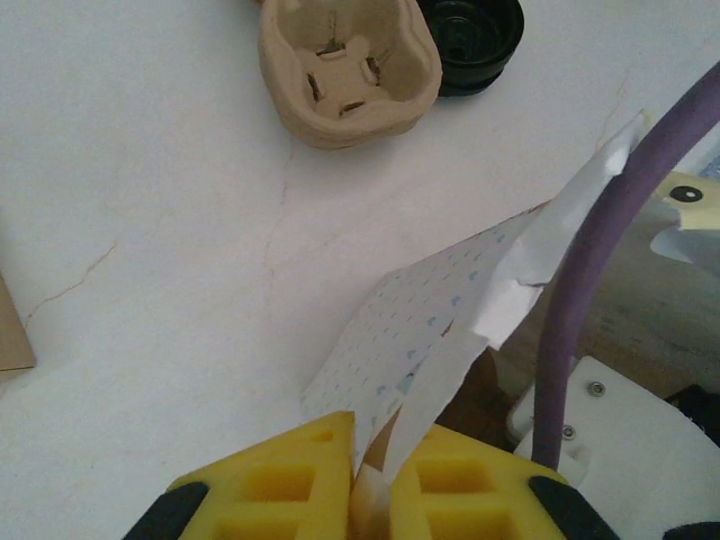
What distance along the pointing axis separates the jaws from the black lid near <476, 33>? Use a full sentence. Along the tool axis, the black lid near <476, 33> sits beyond the tool tip by 320 millimeters.
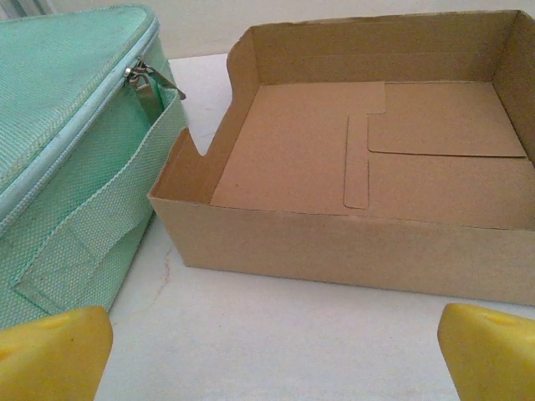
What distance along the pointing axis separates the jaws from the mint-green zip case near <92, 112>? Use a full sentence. Along the tool axis, the mint-green zip case near <92, 112> sits beyond the tool tip by 90 millimeters.
